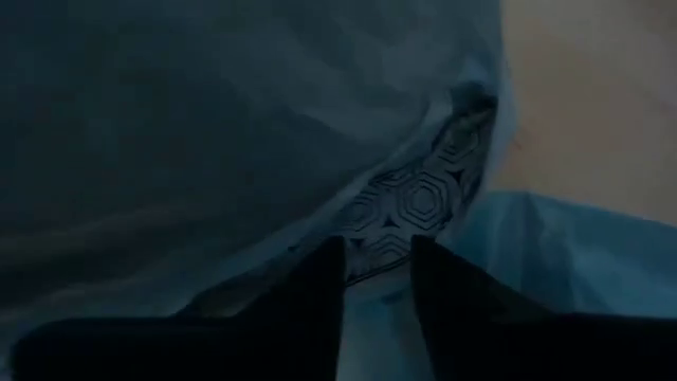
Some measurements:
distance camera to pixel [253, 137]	17 cm.
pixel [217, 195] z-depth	16 cm.
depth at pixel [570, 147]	18 cm.
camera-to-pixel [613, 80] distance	18 cm.
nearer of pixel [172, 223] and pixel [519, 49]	Pixel [172, 223].
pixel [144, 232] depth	16 cm.
